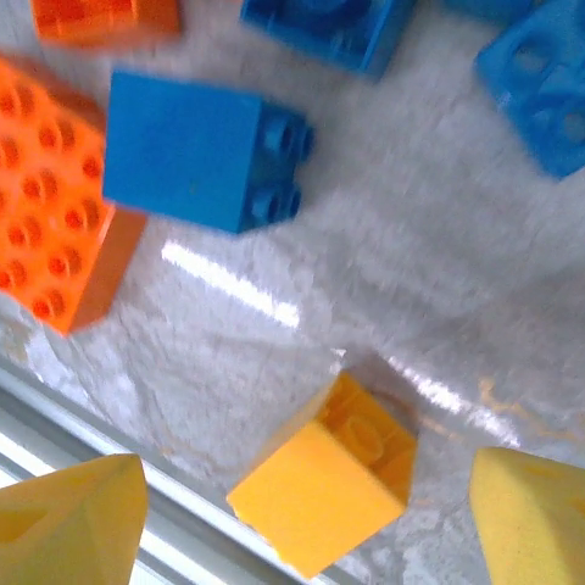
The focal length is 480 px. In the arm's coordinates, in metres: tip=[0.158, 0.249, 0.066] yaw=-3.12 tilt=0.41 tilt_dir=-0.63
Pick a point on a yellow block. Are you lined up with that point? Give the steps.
Yellow block: at (327, 486)
Where the gripper would land: (347, 406)
Gap right in the image ≈ -0.002 m
Gap up in the image ≈ -0.017 m
Image right, in the arm's axes = (cos(yaw), sin(yaw)) = (cos(-3.12), sin(-3.12)) = (-1.000, -0.022)
Image up, in the arm's axes = (-sin(yaw), cos(yaw)) = (0.022, -1.000)
Move = gap right × image right + gap up × image up = -0.002 × (-1.000, -0.022) + (-0.017) × (0.022, -1.000) = (0.002, 0.017) m
Target = tip + move = (0.158, 0.249) + (0.002, 0.017) = (0.160, 0.266) m
Distance to move = √(0.002² + 0.017²) = 0.017 m
Lined up (within 0.02 m)? 0.017 < 0.02, so yes
